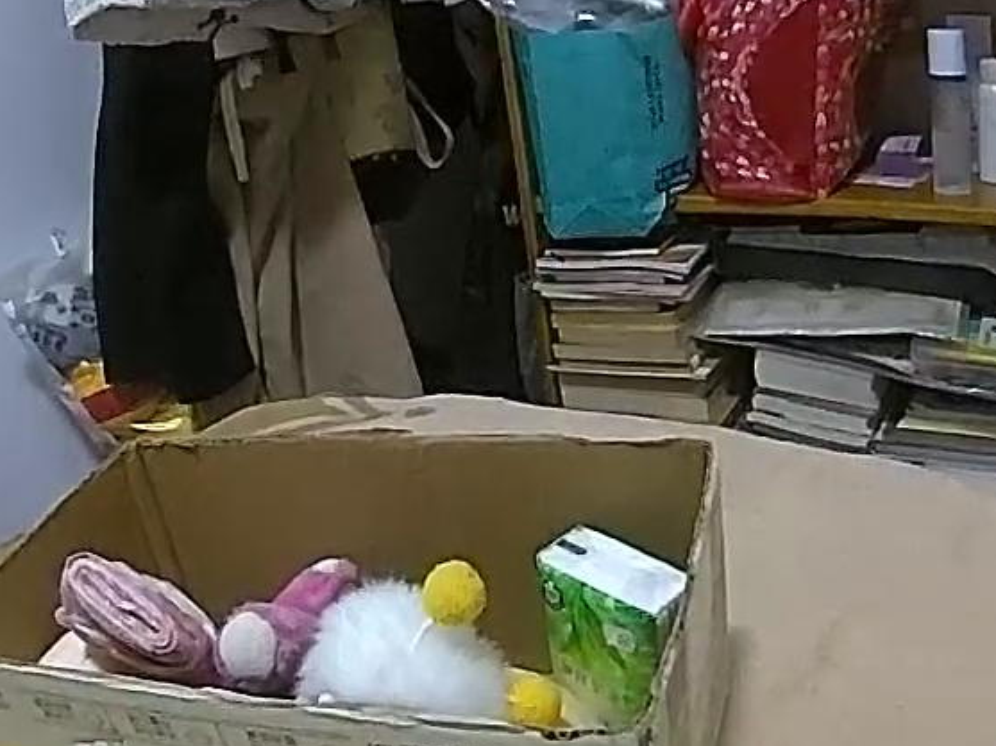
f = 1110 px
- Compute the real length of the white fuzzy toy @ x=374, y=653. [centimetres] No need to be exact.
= 5
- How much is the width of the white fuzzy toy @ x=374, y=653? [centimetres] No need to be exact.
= 3
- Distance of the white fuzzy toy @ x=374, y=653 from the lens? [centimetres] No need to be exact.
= 28
